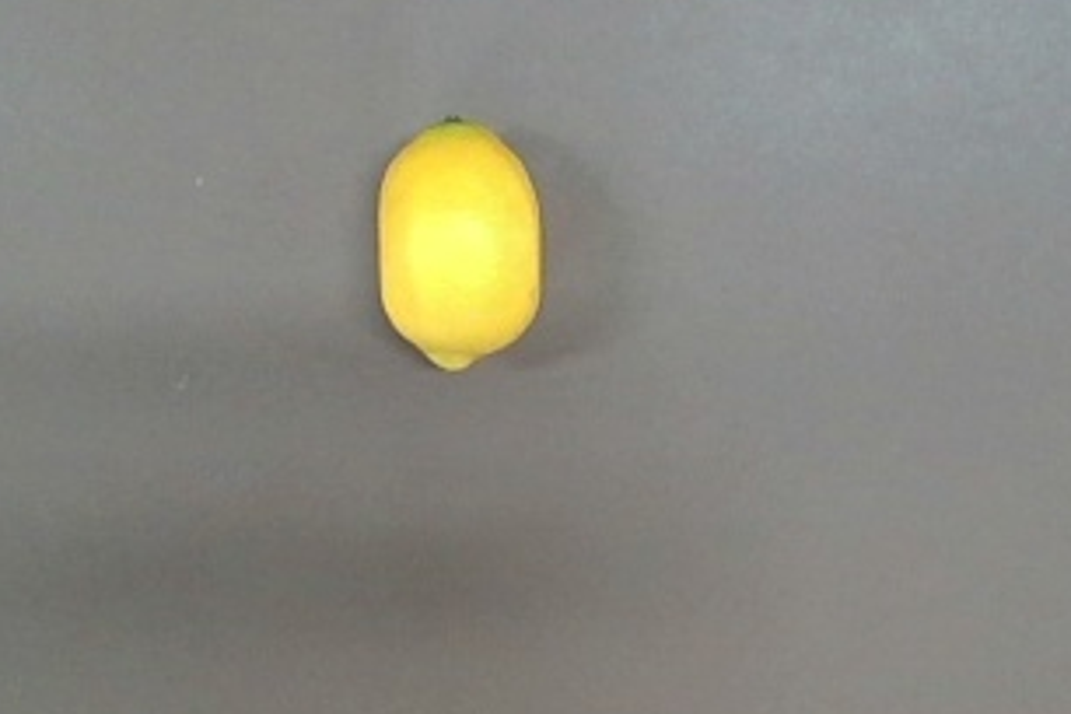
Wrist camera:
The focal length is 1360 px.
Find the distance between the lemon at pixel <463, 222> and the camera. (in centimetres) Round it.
48 cm
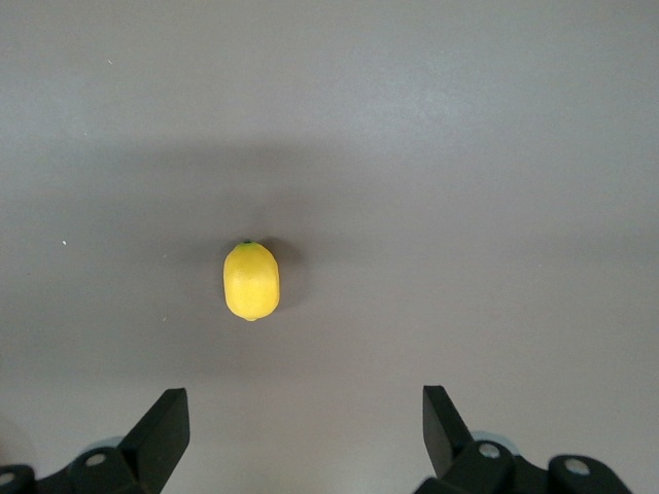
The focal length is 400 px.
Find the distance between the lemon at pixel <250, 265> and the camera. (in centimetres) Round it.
42 cm
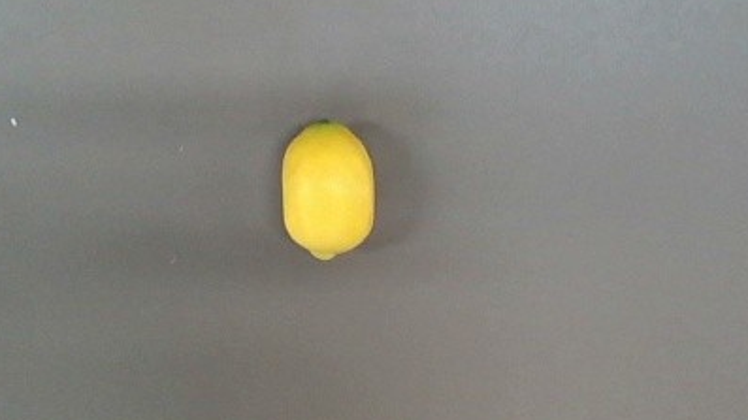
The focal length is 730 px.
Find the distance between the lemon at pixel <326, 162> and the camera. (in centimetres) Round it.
46 cm
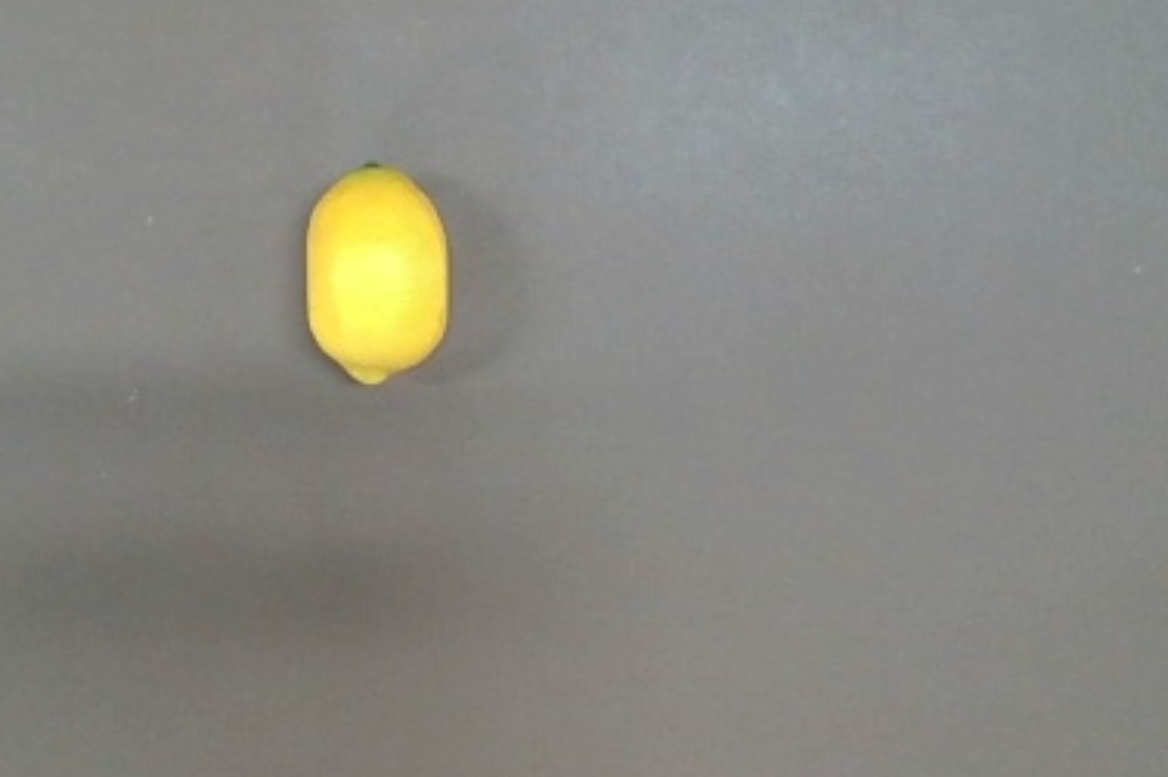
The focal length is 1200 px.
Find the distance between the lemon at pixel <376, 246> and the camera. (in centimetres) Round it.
48 cm
